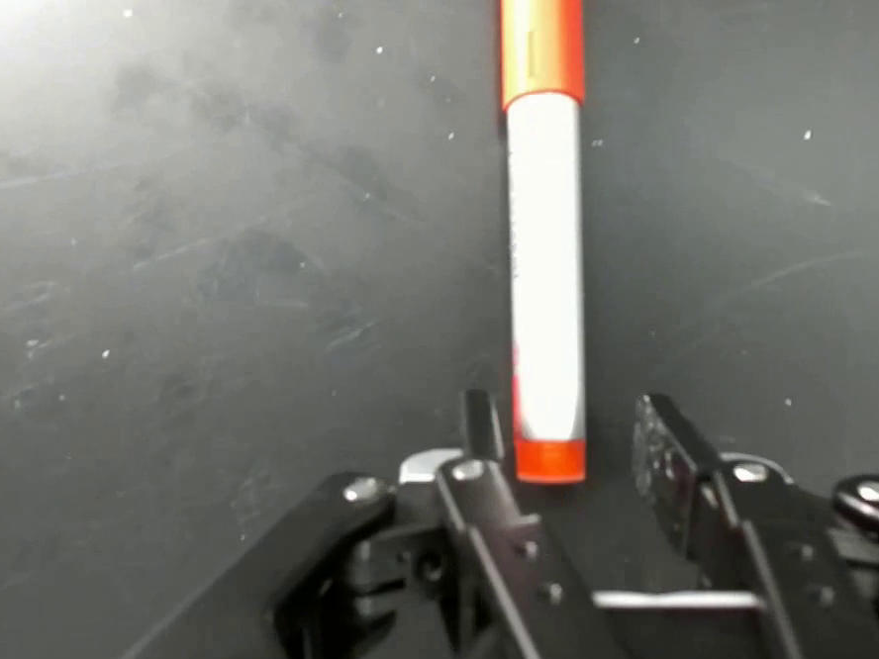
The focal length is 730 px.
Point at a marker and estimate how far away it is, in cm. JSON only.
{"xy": [544, 266], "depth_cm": 17.0}
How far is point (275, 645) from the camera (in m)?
0.088
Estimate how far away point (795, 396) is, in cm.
18.0
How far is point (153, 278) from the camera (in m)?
0.180
